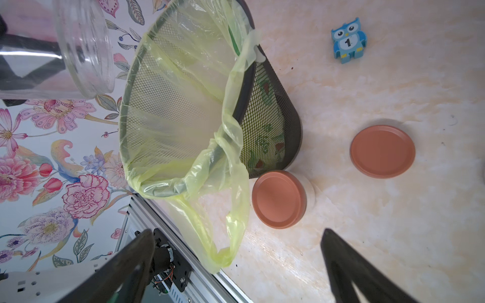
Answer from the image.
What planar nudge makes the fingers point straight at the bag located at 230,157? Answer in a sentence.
To face the bag located at 230,157 head-on, the hand should translate 6 mm to the left and 24 mm up.
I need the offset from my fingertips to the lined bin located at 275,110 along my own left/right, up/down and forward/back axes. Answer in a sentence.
In the tool frame, the lined bin located at 275,110 is offset from the fingertips by 51 mm to the right, 25 mm up and 164 mm forward.
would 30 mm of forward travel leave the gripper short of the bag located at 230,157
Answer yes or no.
Yes.
